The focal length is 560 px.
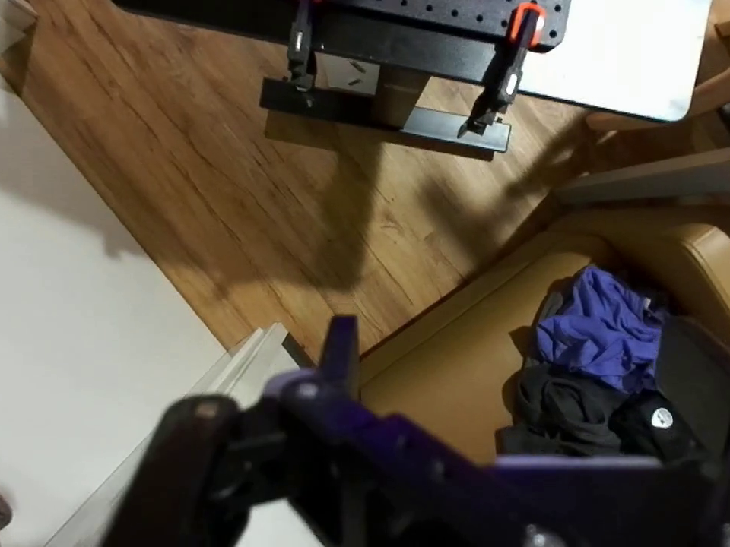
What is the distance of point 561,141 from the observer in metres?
1.353

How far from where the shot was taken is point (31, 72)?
1.353 m

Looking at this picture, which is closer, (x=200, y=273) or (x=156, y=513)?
(x=156, y=513)

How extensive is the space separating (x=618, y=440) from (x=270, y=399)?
88.0cm

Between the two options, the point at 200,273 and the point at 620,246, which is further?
the point at 200,273

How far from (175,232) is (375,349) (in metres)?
0.561

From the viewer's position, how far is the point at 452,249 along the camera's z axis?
4.545 feet

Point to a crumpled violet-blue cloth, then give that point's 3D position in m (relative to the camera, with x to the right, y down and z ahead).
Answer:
(598, 331), at (0.367, 0.091, 0.852)

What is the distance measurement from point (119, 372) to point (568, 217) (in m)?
0.964

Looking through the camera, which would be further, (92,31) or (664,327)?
(92,31)

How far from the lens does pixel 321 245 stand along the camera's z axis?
1.386 m

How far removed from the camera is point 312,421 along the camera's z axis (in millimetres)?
106

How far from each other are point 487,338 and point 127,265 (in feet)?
2.566

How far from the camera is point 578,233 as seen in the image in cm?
105.9

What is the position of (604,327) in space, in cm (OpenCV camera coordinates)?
(37.6, 8.6, 85.4)

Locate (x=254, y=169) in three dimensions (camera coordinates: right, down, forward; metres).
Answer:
(-0.264, -0.251, 1.362)

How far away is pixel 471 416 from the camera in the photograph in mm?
975

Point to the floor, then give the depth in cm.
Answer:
(406,204), 137.2 cm

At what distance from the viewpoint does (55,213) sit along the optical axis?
1.119 meters

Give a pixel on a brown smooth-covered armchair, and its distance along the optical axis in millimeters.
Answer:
(436, 387), 988 millimeters
